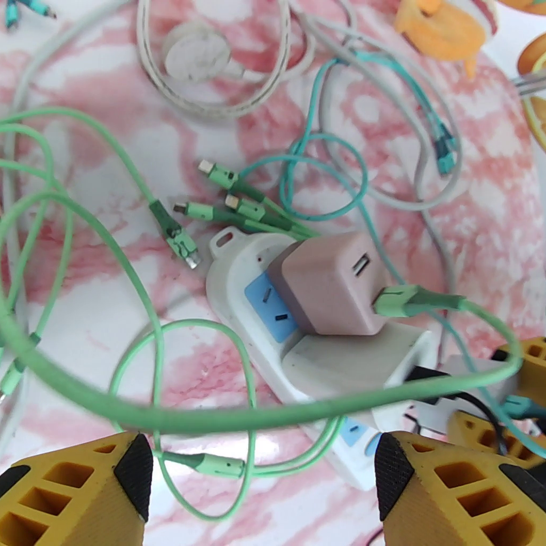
With y growing downward, would a filter keeping objects whose y is smaller than the y of the pink adapter plug keep the white adapter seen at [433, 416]?
no
Suppose the pink adapter plug stays put and the white power strip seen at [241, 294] gets nudged toward it. Seen from the camera, does the white power strip slide right or left?
right
Scanning the image like a line of English text, which would you come to first, the pink adapter plug or the white power strip?
the white power strip
Suppose you tipped the photo onto its side so its top edge faced right. Which of the white adapter or the white power strip would sit nearer the left edge?
the white adapter
